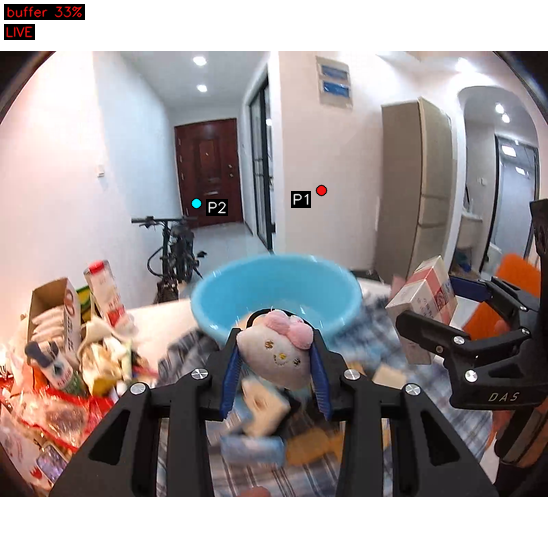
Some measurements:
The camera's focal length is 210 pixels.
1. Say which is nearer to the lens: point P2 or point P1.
Point P1
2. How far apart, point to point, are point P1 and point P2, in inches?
113.5 inches
